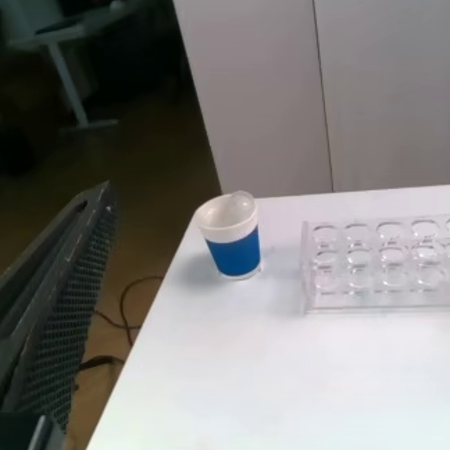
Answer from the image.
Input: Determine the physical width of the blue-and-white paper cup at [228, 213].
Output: 6.4 centimeters
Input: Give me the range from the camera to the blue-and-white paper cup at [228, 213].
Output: 56.7 centimeters
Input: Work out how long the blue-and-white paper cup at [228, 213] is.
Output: 10.8 centimeters
